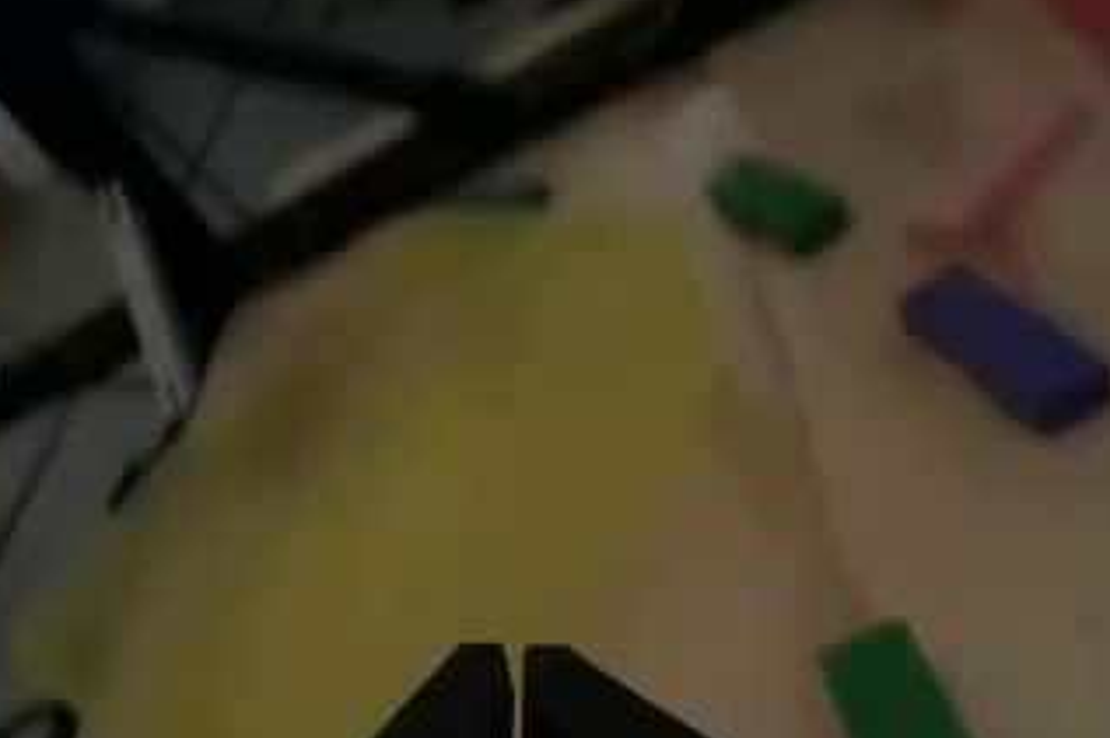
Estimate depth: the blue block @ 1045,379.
~31.5 cm

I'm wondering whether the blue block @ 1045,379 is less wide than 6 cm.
Yes

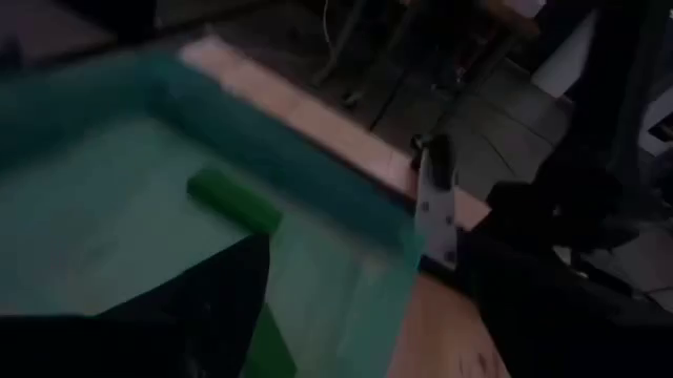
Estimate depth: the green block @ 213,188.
~26.2 cm

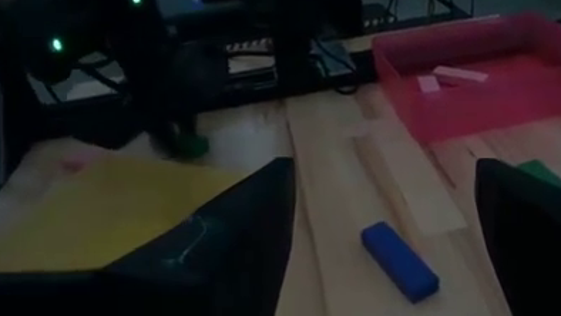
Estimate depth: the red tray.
~67.2 cm

